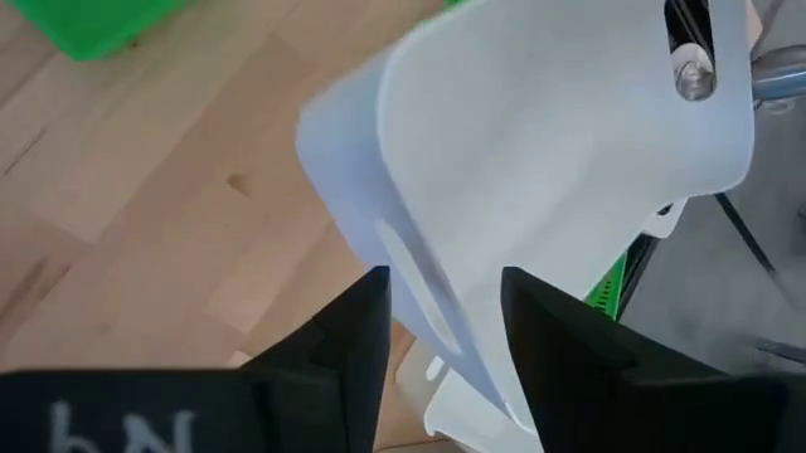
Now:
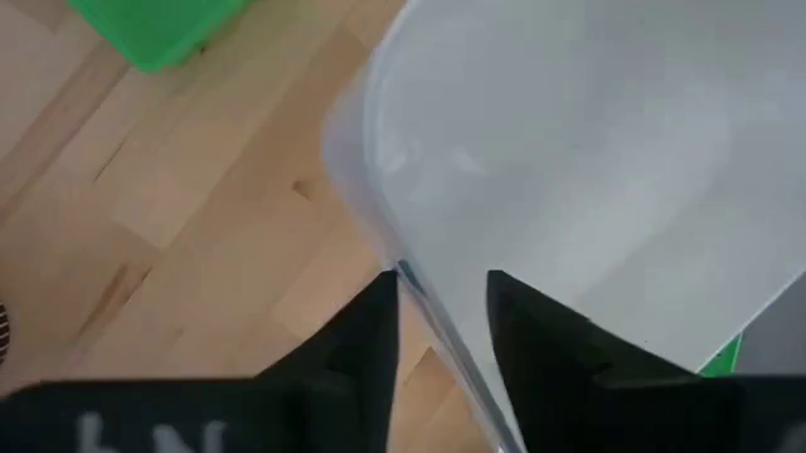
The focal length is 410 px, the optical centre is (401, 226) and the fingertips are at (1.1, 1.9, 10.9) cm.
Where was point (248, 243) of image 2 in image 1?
[182, 236]
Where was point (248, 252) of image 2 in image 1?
[182, 245]
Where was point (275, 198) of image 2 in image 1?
[210, 192]
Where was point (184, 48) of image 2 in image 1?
[117, 42]
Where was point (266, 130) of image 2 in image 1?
[201, 126]
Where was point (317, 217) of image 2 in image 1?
[253, 210]
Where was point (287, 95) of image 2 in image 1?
[223, 93]
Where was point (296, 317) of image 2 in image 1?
[231, 311]
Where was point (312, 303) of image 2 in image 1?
[248, 297]
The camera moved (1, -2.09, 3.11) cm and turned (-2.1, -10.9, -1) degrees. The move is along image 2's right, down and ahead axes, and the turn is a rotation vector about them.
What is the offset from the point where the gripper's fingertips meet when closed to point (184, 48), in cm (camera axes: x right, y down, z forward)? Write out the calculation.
Match in image 1: (117, 42)
Lens distortion: small
Corrected for the turn = (117, 42) rotated by (2.1, 10.9, 1) degrees = (220, 40)
Parallax in x = 220 - 184 = 36 px
Pixels from centre = 220 - 401 = -181 px
Depth = (focal length × move right - pixels from centre × move ahead) / parallax = (410 × 1 - (-181) × 3.11) / 36 = (410 - (-562.91)) / 36 = 972.91 / 36 = 27.0 cm
Right of the camera ≈ -14.5 cm
Down from the camera ≈ -11.9 cm
Offset = (right, down, depth) - fingertips = (-14.5, -11.9, 27.0) - (1.1, 1.9, 10.9) = (-15.6, -13.8, 16.1) cm
Between the fingers? no
